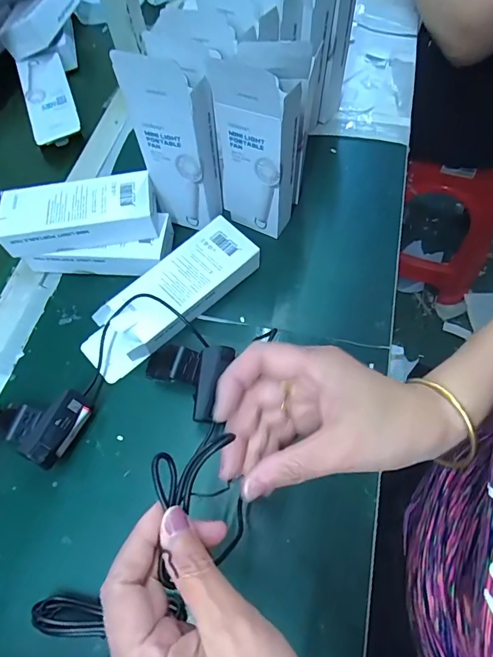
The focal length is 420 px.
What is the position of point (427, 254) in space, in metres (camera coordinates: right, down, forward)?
(0.572, -0.232, 1.315)

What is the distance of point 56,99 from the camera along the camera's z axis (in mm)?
605

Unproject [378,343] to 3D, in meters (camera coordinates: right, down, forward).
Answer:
(0.139, 0.016, 0.438)

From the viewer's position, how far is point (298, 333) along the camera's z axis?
452 millimetres

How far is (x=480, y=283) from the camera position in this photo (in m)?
1.280

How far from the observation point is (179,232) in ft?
1.723

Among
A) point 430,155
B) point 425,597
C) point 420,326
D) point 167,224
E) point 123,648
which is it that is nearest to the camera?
point 123,648

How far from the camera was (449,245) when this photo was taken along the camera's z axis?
143.8 cm

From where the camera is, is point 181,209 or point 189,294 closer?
point 189,294

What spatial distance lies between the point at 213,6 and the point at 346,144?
255mm

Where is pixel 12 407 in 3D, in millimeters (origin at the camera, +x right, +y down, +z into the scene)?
(-224, 76, 399)

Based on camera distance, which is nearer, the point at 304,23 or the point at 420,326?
the point at 304,23

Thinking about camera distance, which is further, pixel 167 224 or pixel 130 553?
pixel 167 224

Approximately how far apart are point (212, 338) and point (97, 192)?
20.0 centimetres

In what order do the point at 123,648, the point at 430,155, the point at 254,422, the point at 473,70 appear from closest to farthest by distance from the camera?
the point at 123,648, the point at 254,422, the point at 473,70, the point at 430,155

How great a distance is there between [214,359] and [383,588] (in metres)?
0.324

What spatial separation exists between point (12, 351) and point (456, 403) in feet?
1.419

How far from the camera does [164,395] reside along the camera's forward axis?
42.5 centimetres

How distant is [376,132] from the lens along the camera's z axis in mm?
584

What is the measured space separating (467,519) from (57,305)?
45.3 centimetres

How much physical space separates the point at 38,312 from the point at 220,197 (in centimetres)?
24.8

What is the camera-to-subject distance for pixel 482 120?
824 mm

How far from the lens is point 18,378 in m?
0.441
